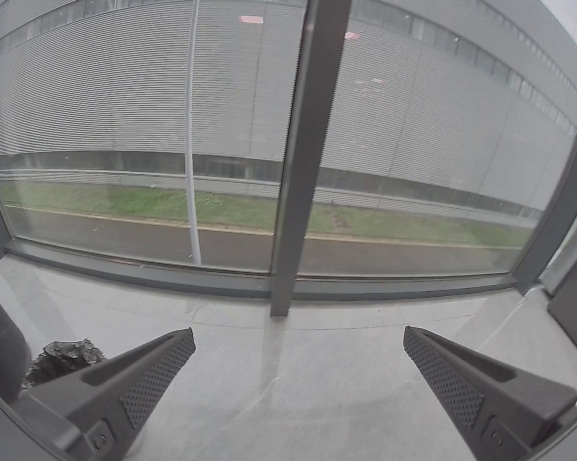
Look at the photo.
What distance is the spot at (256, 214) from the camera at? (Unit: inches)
29.1 inches
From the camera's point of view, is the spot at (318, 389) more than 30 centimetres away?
Yes
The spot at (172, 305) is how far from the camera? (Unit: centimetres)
73.7 centimetres
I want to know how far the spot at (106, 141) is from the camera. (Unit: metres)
0.565 metres
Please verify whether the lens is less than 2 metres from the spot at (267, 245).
Yes
